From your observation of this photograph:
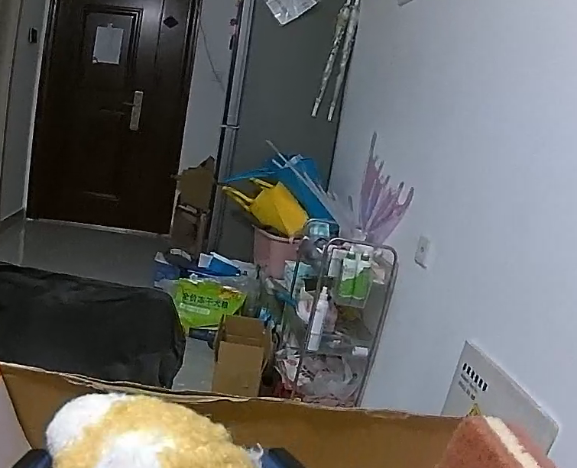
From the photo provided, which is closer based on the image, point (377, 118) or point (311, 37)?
point (377, 118)

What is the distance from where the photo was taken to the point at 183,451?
118 mm

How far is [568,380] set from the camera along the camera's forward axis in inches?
37.70

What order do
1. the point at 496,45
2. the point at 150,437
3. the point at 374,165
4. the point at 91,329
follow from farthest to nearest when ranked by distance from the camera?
1. the point at 374,165
2. the point at 496,45
3. the point at 91,329
4. the point at 150,437

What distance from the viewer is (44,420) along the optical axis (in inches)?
11.51

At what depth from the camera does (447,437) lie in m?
0.350

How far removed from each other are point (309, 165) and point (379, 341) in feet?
2.786

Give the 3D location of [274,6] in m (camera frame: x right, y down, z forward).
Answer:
(-0.023, -1.121, 2.670)

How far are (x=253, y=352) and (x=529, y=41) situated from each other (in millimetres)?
1308

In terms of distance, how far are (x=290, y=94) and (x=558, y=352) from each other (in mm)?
2043

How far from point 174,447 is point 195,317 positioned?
2363 millimetres

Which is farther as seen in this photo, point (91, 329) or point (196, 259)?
point (196, 259)

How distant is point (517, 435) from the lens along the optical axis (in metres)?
0.213

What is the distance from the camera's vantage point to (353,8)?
8.883 ft

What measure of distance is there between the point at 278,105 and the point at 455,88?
128.1 centimetres

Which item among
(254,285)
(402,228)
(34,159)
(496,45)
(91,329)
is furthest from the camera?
(34,159)

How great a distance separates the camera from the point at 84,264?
343.0 centimetres

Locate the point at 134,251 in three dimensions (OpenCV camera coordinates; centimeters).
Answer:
(-107.8, 11.6, 393.7)

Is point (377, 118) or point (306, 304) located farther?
point (377, 118)

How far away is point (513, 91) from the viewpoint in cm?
131.0

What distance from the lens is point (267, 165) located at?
2.553 meters

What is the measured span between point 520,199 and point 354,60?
64.84 inches

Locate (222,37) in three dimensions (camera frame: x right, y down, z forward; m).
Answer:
(-0.458, -1.565, 4.347)
